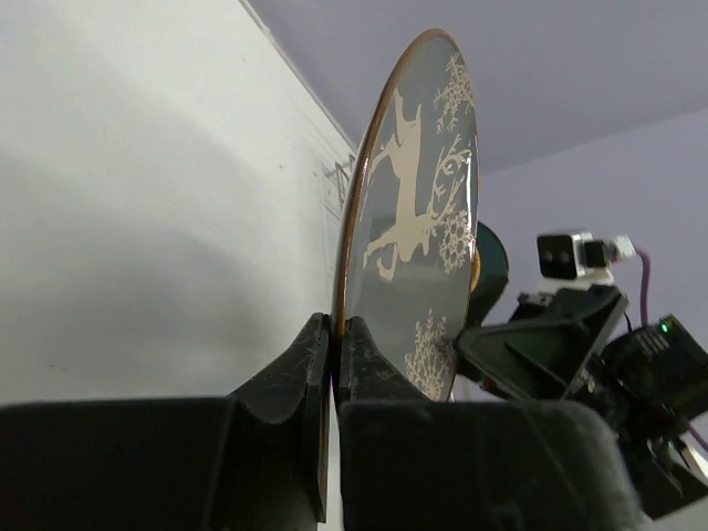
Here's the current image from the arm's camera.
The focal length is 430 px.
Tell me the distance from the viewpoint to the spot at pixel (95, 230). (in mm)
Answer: 259 mm
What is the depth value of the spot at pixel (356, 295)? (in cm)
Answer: 16.8 cm
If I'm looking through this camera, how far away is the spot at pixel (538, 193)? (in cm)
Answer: 96.9 cm
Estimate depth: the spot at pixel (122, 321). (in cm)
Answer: 26.1 cm
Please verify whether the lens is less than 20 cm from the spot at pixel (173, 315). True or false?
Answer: False
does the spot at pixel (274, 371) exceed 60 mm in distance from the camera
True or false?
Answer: True
